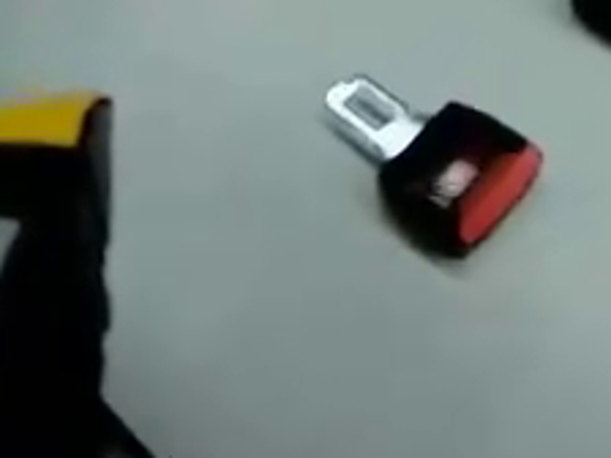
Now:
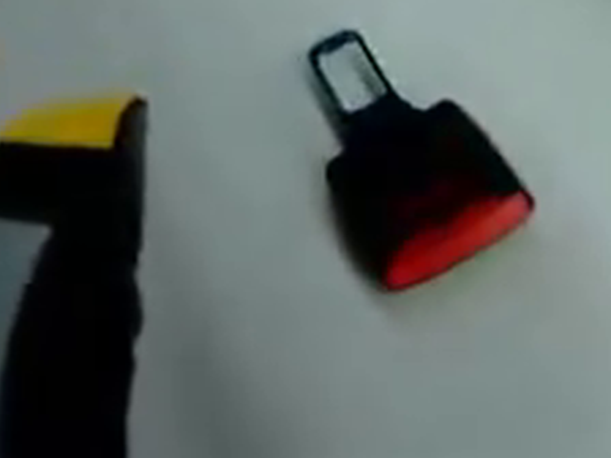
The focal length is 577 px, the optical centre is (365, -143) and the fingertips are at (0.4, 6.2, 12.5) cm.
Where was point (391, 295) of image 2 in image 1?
[454, 259]
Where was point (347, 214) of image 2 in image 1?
[398, 206]
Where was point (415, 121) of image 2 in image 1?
[437, 122]
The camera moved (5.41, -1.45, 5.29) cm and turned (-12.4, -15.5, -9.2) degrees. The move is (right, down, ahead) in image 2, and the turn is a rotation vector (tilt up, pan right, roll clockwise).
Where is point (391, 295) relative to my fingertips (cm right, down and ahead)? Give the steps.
Match in image 1: (454, 259)
Lens distortion: noticeable, but triangulation still works here
Without the rotation = (454, 259) rotated by (12.4, 15.5, 9.2) degrees = (549, 134)
Disparity in y = 134 - 295 = -161 px
Pixels from centre = 134 - (-143) = 277 px
Depth = (focal length · move down - pixels from centre · move ahead) / disparity = (577 · (-1.45) - 277 · 5.29) / (-161) = (-836.65 - 1465.33) / (-161) = -2301.98 / (-161) = 14.3 cm
Right of the camera ≈ 0.8 cm
Down from the camera ≈ 13.8 cm
From the fingertips = (right, down, depth) - fingertips = (0.8, 13.8, 14.3) - (0.4, 6.2, 12.5) = (0.4, 7.6, 1.8) cm
Between the fingers? no
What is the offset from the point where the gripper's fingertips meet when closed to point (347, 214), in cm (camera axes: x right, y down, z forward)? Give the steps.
Match in image 1: (398, 206)
Lens distortion: noticeable, but triangulation still works here
Without the rotation = (398, 206) rotated by (12.4, 15.5, 9.2) degrees = (505, 75)
Disparity in x = 505 - 347 = 158 px
Pixels from centre = 505 - 365 = 140 px
Depth = (focal length · move right - pixels from centre · move ahead) / disparity = (577 · 5.41 - 140 · 5.29) / 158 = (3121.57 - 740.6) / 158 = 2380.97 / 158 = 15.1 cm
Right of the camera ≈ -0.5 cm
Down from the camera ≈ 10.9 cm
From the fingertips = (right, down, depth) - fingertips = (-0.5, 10.9, 15.1) - (0.4, 6.2, 12.5) = (-0.9, 4.7, 2.6) cm
Between the fingers? no
